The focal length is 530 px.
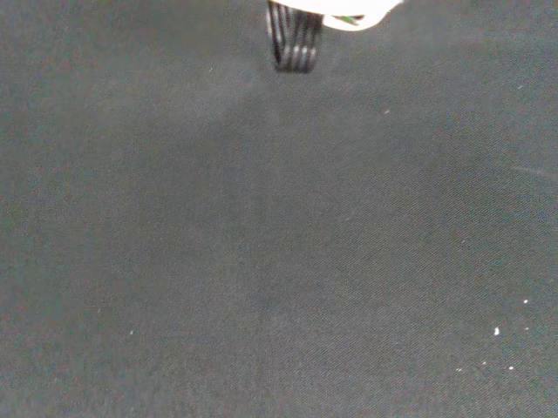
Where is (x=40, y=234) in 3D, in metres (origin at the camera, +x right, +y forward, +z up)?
(-0.107, 0.238, -0.011)

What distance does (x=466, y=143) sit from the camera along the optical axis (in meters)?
0.24

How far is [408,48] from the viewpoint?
250 millimetres

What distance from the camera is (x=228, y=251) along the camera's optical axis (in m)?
0.24

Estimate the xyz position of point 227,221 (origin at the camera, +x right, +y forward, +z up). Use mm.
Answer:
(-24, 239, -5)

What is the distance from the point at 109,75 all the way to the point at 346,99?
0.11m

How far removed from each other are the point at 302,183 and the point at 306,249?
0.03 metres

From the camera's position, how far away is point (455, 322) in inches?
9.14

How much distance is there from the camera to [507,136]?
0.24m

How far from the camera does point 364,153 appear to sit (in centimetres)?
24.4

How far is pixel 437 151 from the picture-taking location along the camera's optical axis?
0.24 metres

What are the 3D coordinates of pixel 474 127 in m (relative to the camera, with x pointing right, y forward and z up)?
(0.088, 0.244, 0.038)

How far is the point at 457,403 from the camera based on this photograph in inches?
8.93

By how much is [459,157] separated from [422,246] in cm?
4.5

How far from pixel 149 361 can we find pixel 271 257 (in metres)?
0.07

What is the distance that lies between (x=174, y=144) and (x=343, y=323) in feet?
0.36

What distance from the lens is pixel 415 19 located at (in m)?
0.25

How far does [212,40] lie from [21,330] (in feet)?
0.51
